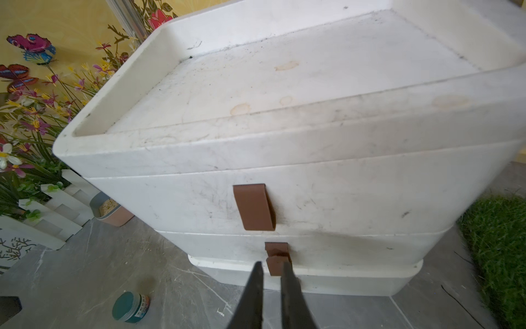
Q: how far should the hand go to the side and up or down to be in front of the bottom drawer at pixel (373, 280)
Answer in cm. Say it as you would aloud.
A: eleven centimetres to the right, nine centimetres down
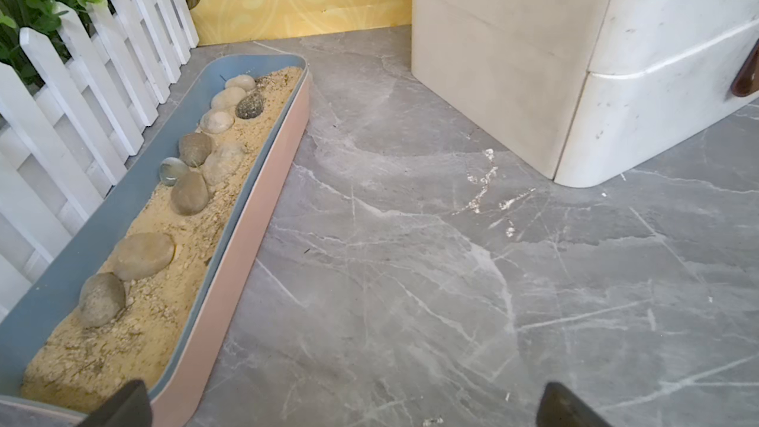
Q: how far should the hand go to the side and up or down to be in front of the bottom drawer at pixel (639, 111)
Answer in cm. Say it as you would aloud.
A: seventeen centimetres to the right, two centimetres up
